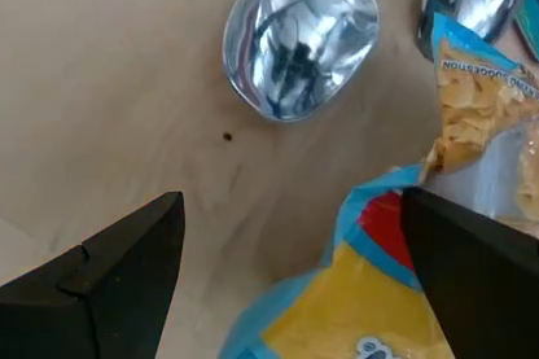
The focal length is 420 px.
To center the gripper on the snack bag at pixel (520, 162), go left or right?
Right.
